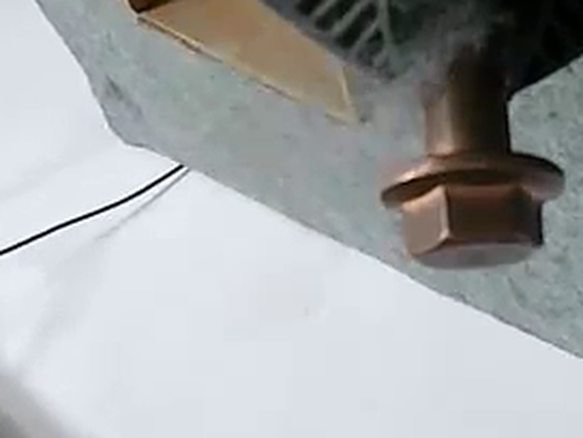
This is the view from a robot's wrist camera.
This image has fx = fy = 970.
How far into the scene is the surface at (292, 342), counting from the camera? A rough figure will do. 24 in
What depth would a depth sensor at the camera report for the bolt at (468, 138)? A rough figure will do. 4 in
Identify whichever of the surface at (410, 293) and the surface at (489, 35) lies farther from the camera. the surface at (410, 293)
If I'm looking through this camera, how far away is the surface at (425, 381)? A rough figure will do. 21 in
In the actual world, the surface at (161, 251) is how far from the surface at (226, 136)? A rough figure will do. 6 in
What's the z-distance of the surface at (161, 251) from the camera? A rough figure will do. 29 in
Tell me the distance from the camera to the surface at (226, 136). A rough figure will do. 24 in
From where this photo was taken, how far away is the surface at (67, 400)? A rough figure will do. 26 in
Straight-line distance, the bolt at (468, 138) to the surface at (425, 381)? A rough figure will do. 18 in
